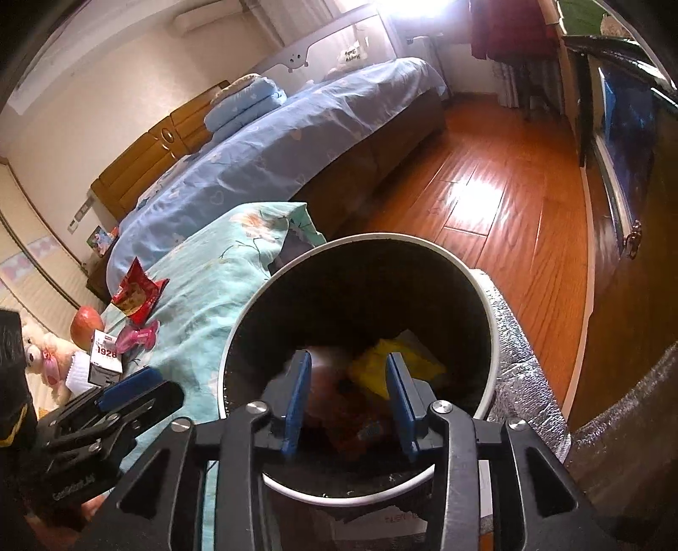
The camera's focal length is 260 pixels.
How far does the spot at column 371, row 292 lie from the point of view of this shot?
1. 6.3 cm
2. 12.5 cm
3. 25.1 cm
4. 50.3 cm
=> 3
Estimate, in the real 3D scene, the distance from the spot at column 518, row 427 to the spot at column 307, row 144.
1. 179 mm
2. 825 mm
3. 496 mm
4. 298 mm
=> 2
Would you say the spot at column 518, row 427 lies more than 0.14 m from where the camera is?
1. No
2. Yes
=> 1
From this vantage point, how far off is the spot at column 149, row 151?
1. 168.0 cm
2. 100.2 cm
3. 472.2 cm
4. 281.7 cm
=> 1
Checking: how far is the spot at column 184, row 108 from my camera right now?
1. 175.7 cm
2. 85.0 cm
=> 1
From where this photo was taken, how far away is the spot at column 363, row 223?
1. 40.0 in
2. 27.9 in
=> 1
